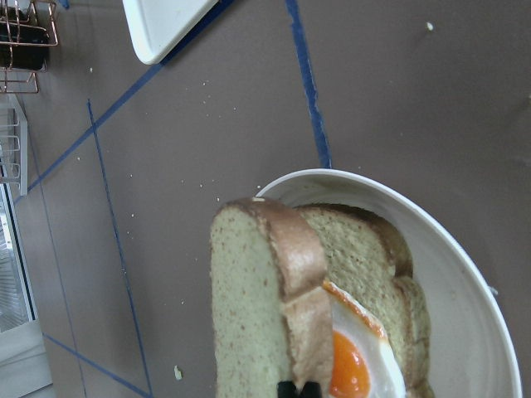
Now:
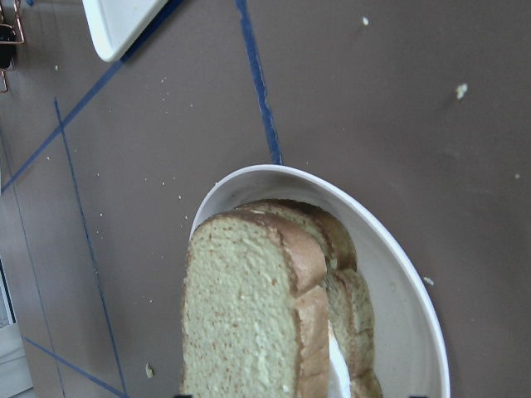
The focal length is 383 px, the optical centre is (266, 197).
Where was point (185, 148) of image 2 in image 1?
[226, 151]
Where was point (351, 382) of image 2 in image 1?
[407, 392]
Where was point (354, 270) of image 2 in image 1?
[410, 277]
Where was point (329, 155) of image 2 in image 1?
[385, 160]
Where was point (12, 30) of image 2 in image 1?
[46, 32]
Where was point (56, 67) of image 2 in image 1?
[90, 69]
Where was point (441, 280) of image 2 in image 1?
[509, 290]
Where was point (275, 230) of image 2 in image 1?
moved
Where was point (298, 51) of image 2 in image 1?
[354, 55]
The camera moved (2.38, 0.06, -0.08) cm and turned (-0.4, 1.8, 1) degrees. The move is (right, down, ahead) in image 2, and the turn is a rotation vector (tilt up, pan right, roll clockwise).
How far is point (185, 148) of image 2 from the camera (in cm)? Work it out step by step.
Match in image 1: (226, 151)
Lens distortion: small
Without the rotation = (226, 151) rotated by (0.4, -1.8, -1) degrees = (213, 149)
Parallax in x = 213 - 185 = 28 px
Pixels from centre = 213 - 266 = -53 px
Depth = (focal length * move right - pixels from centre * move ahead) / parallax = (383 * 2.38 - (-53) * (-0.08)) / 28 = (911.54 - 4.24) / 28 = 907.3 / 28 = 32.4 cm
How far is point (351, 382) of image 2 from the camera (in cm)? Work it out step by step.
Match in image 1: (407, 392)
Lens distortion: small
Without the rotation = (407, 392) rotated by (0.4, -1.8, -1) degrees = (396, 384)
Parallax in x = 396 - 351 = 45 px
Pixels from centre = 396 - 266 = 130 px
Depth = (focal length * move right - pixels from centre * move ahead) / parallax = (383 * 2.38 - 130 * (-0.08)) / 45 = (911.54 - (-10.4)) / 45 = 921.94 / 45 = 20.5 cm
